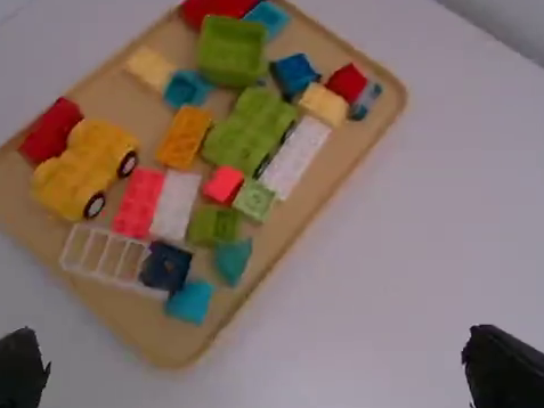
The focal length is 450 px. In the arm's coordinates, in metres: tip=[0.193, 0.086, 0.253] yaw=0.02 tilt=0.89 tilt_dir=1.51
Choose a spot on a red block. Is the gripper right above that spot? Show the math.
Red block: at (45, 141)
Where the gripper would land: (220, 384)
Offset right in the image ≈ -0.164 m
Offset up in the image ≈ 0.198 m
Image right, in the arm's axes = (cos(yaw), sin(yaw)) = (cos(0.02), sin(0.02)) = (1.000, 0.020)
Image up, in the arm's axes = (-sin(yaw), cos(yaw)) = (-0.020, 1.000)
Move = offset right * image right + offset up * image up = -0.164 * (1.000, 0.020) + 0.198 * (-0.020, 1.000) = (-0.168, 0.195) m
Target = tip + move = (0.193, 0.086) + (-0.168, 0.195) = (0.025, 0.281) m
Length of the move = sqrt((-0.168)^2 + 0.195^2) = 0.257 m
Lined up (within 0.02 m)? 0.257 >= 0.02, so no
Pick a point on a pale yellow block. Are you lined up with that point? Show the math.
Pale yellow block: at (324, 104)
Where the gripper would land: (220, 384)
Offset right in the image ≈ 0.095 m
Offset up in the image ≈ 0.258 m
Image right, in the arm's axes = (cos(yaw), sin(yaw)) = (cos(0.02), sin(0.02)) = (1.000, 0.020)
Image up, in the arm's axes = (-sin(yaw), cos(yaw)) = (-0.020, 1.000)
Move = offset right * image right + offset up * image up = 0.095 * (1.000, 0.020) + 0.258 * (-0.020, 1.000) = (0.090, 0.260) m
Target = tip + move = (0.193, 0.086) + (0.090, 0.260) = (0.283, 0.346) m
Length of the move = sqrt(0.090^2 + 0.260^2) = 0.275 m
Lined up (within 0.02 m)? 0.275 >= 0.02, so no
